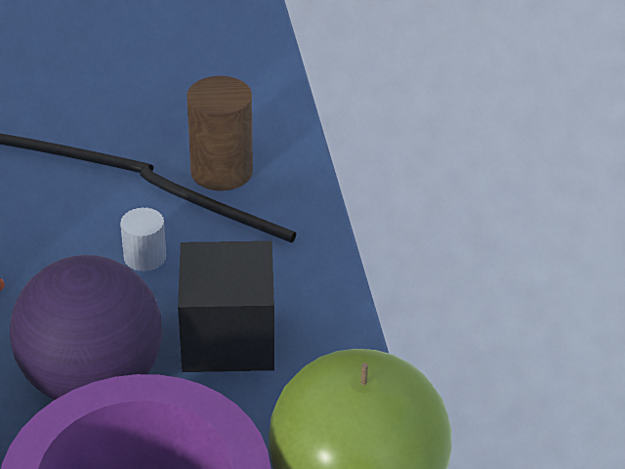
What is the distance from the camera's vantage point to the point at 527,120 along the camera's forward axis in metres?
2.27

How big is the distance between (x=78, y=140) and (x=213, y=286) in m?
0.18

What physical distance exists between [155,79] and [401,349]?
3.700ft

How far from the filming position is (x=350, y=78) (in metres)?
2.35

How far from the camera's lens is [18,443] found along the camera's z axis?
0.54 m

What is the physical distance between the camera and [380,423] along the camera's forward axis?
52.7 cm

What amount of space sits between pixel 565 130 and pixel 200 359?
171.3 centimetres

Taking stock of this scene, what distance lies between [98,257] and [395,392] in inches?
5.95

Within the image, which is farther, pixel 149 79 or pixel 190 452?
pixel 149 79

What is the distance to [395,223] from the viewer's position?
6.813 feet

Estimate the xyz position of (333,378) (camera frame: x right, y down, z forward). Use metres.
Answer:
(0.008, 0.057, 0.540)

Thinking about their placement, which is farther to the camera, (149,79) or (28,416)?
(149,79)

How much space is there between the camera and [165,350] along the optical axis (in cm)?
64.2

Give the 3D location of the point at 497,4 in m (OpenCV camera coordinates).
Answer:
(0.345, -0.428, 2.540)

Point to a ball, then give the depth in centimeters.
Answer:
(84, 324), 57.2 centimeters

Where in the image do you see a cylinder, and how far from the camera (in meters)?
(220, 132), 0.703 meters

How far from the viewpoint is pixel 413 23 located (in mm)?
2485

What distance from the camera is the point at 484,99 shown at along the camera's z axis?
2318mm

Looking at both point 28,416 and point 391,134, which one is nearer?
point 28,416
